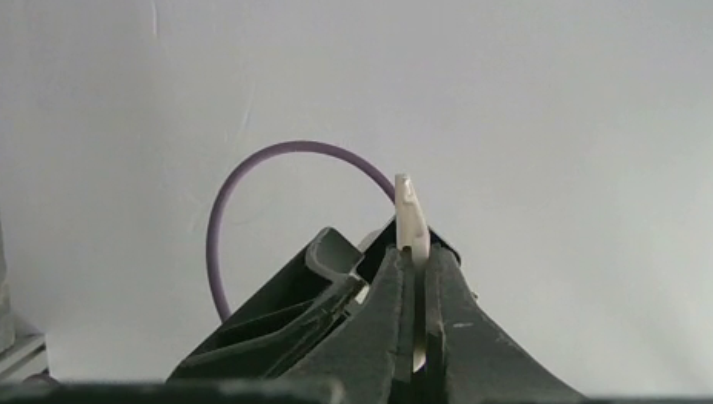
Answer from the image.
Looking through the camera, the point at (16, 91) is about 786 millimeters away.
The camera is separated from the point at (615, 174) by 855 millimeters.
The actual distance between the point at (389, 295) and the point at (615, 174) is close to 816 millimeters.
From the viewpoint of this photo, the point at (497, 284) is 860 millimeters away.
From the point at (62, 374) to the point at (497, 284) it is 543 millimeters.
